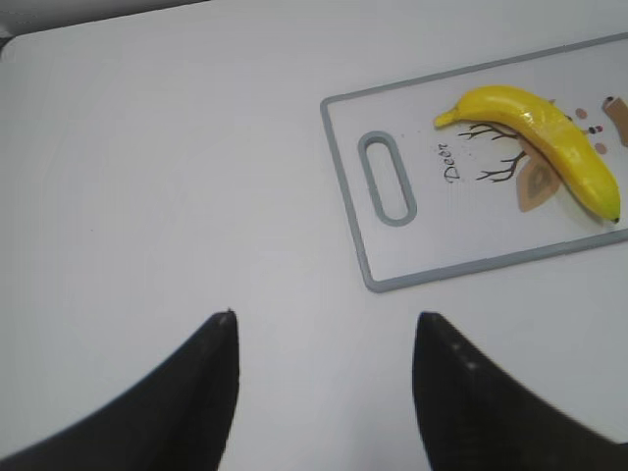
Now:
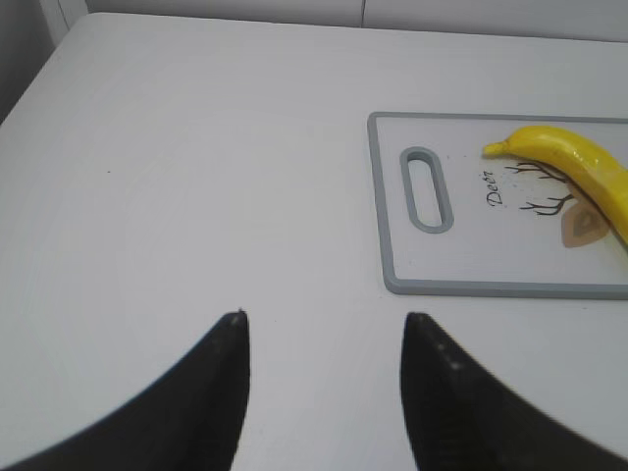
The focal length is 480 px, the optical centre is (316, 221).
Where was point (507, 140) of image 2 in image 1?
[456, 107]
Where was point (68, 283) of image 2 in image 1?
[93, 353]
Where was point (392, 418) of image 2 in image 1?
[390, 411]
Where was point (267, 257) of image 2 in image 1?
[257, 286]
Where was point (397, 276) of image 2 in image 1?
[375, 278]
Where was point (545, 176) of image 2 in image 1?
[497, 135]
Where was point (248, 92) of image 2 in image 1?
[197, 103]
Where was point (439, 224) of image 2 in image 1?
[404, 214]
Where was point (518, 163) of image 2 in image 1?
[470, 126]
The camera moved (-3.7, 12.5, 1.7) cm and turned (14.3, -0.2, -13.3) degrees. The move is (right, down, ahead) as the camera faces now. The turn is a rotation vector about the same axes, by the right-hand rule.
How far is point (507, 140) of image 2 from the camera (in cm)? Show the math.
Match in image 1: (456, 107)
Lens distortion: small
With the camera's turn undone = (456, 107) rotated by (-14.3, 0.2, 13.3) degrees = (464, 262)
Disparity in y = 262 - 140 = 122 px
Pixels from centre = 262 - 221 = 41 px
Depth = (focal length * move down - pixels from centre * move ahead) / disparity = (480 * 12.5 - 41 * 1.7) / 122 = (6000 - 69.7) / 122 = 5930.3 / 122 = 48.6 cm
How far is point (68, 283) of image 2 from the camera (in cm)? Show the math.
Match in image 1: (93, 353)
Lens distortion: small
With the camera's turn undone = (93, 353) rotated by (-14.3, 0.2, 13.3) degrees = (33, 430)
Disparity in y = 430 - 283 = 147 px
Pixels from centre = 430 - 221 = 209 px
Depth = (focal length * move down - pixels from centre * move ahead) / disparity = (480 * 12.5 - 209 * 1.7) / 147 = (6000 - 355.3) / 147 = 5644.7 / 147 = 38.4 cm
